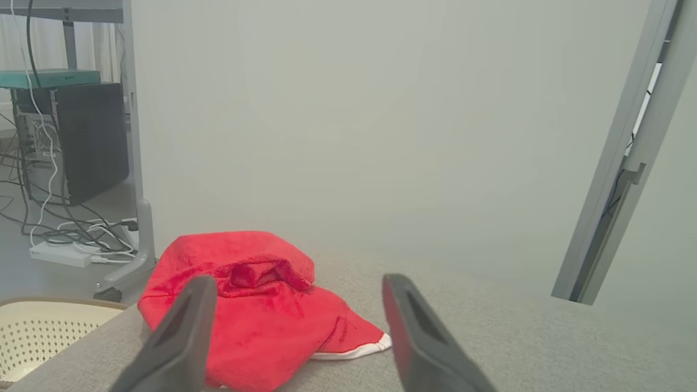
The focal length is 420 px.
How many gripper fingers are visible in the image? Two gripper fingers are visible.
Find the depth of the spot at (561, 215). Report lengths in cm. about 76 centimeters
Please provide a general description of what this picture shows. A crumpled red cloth item with white trim lies on a grey surface in front of a pale panel, with a cream basket, cables and a dark box-shaped device to the left.
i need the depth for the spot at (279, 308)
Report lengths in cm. about 36 centimeters
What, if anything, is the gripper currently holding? Nothing.
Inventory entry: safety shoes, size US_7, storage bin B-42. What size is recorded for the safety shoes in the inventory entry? US_7
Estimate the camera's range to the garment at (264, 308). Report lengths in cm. about 34 centimeters
